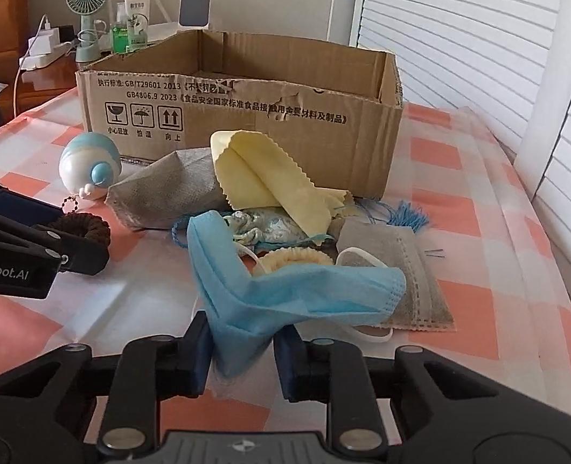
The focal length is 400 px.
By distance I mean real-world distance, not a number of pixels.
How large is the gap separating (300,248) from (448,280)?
95mm

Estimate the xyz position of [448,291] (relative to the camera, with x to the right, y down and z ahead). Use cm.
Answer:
(9.9, 3.5, 22.7)

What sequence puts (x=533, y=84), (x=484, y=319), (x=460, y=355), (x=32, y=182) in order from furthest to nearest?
(x=533, y=84)
(x=32, y=182)
(x=484, y=319)
(x=460, y=355)

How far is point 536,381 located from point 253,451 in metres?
0.192

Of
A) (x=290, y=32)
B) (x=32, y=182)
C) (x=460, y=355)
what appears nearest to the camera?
(x=460, y=355)

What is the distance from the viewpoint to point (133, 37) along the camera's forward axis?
698 millimetres

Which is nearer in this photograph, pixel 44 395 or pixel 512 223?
pixel 44 395

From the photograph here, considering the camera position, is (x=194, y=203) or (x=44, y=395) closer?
(x=44, y=395)

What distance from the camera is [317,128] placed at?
263 mm

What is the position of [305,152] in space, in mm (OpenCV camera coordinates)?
(14, -55, 276)

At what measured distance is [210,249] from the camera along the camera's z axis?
4.96 inches

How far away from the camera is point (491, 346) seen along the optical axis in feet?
0.634

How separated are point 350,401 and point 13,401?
63mm

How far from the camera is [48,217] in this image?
0.203m

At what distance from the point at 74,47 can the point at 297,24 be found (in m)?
0.585

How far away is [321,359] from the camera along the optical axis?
3.92 inches

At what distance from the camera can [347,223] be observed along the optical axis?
24.4 cm

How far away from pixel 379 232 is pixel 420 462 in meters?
0.202

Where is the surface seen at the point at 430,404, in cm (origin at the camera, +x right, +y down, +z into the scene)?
(2.7, 3.1, 6.5)

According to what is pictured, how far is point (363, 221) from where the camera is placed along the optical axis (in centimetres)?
27.6

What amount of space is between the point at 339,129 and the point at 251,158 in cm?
7.5

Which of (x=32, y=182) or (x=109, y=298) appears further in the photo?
(x=32, y=182)

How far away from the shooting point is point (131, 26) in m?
0.684
